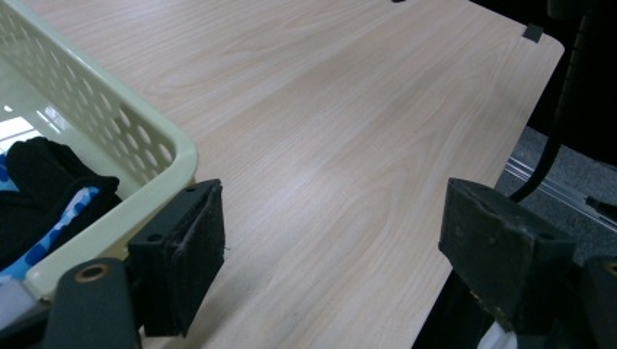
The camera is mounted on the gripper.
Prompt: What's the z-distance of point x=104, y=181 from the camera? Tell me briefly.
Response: Estimated at 0.162 metres.

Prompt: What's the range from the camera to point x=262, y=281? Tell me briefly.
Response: Close to 0.179 metres.

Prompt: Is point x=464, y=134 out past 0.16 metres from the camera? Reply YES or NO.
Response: YES

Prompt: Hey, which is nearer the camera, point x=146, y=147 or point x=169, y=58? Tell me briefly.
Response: Point x=146, y=147 is the nearer one.

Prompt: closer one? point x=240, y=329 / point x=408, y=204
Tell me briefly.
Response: I'd say point x=240, y=329.

